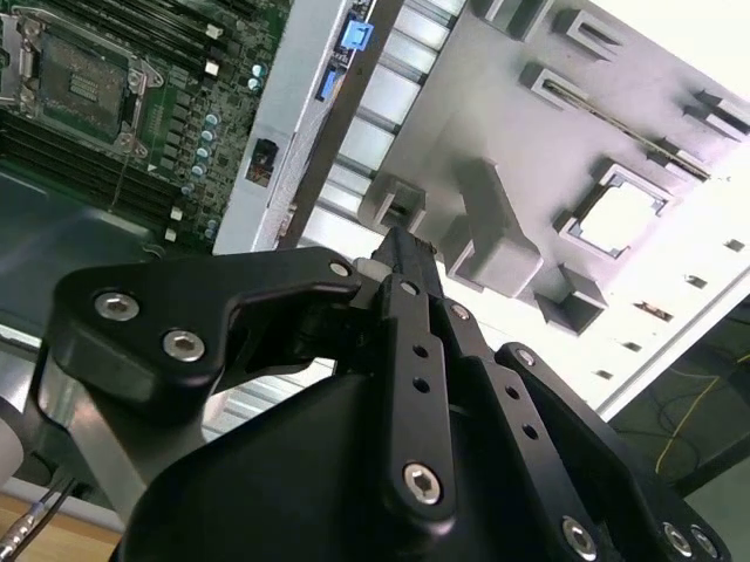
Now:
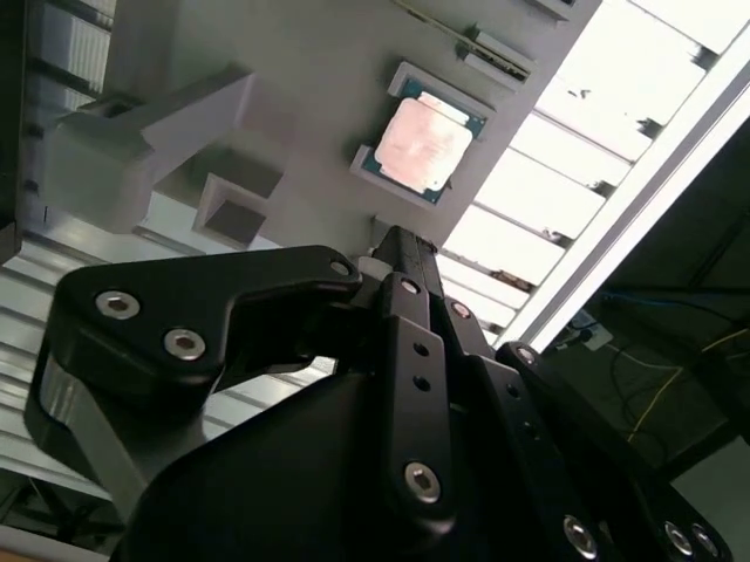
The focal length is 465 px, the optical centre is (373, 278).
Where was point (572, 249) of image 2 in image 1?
[705, 289]
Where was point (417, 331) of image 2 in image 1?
on the gripper
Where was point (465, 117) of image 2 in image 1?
[652, 200]
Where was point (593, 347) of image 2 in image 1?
hidden
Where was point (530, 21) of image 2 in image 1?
[705, 137]
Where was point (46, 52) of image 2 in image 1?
[342, 147]
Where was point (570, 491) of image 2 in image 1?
on the gripper
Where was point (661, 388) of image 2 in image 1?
[696, 395]
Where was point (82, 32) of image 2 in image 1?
[374, 134]
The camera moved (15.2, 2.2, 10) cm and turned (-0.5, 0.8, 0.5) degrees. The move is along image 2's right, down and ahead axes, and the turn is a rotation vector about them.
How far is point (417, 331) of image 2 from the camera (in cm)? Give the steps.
Match in image 1: it moves with the camera, so can't triangulate
Depth by eye ≈ 9.9 cm
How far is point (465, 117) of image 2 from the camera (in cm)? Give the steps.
Match in image 1: (652, 200)
Lens distortion: small
Without the rotation = (652, 200) rotated by (0.5, -0.8, -0.5) degrees = (643, 194)
Parallax in x = 643 - 465 = 178 px
Pixels from centre = 643 - 373 = 270 px
Depth = (focal length * move right - pixels from centre * move ahead) / parallax = (465 * 15.2 - 270 * 10) / 178 = (7068 - 2700) / 178 = 4368 / 178 = 24.5 cm
